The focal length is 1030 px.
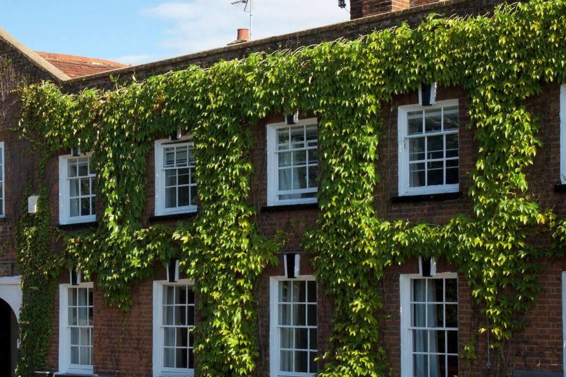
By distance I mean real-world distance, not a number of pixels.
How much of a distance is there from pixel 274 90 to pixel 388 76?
208 centimetres

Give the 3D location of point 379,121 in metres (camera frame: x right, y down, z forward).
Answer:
(1.48, -1.03, 16.04)

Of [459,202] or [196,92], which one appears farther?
[196,92]

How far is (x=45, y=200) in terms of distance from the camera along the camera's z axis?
2051 centimetres

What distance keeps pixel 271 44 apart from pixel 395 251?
437 centimetres

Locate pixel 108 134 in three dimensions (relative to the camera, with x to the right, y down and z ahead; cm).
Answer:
(-327, -100, 1928)

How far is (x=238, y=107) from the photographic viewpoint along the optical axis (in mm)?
17458

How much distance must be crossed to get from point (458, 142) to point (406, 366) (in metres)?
3.46

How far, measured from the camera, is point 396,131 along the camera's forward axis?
15.9 meters

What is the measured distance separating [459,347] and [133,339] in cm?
664

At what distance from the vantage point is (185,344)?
18648 mm

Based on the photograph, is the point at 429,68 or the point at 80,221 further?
the point at 80,221

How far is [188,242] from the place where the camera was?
1790cm

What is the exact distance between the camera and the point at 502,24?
14.8m

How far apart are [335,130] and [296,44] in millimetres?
1858

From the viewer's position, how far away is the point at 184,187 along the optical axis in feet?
61.4

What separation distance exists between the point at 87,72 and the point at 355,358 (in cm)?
1101

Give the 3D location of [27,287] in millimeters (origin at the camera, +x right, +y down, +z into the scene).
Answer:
(-5191, 2009, 20671)

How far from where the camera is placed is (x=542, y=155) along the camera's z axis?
14.6 meters

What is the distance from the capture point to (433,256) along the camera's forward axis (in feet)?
50.0

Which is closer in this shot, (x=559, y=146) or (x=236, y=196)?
(x=559, y=146)
